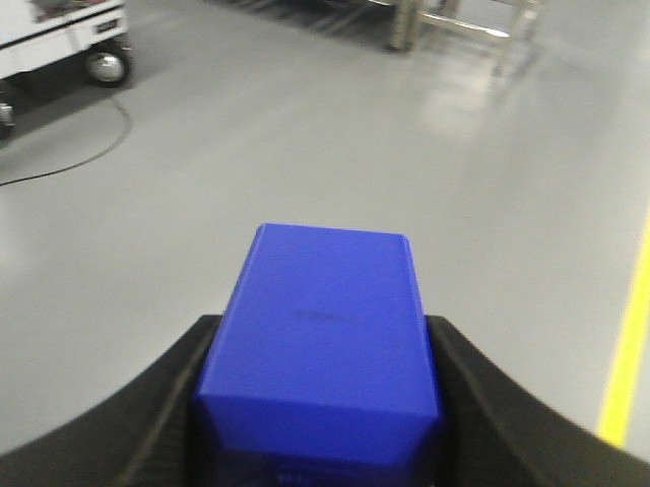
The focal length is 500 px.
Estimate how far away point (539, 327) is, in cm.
139.1
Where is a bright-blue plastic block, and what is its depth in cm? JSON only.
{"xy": [317, 388], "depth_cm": 9.0}
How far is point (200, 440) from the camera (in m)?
0.090
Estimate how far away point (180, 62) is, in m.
2.411
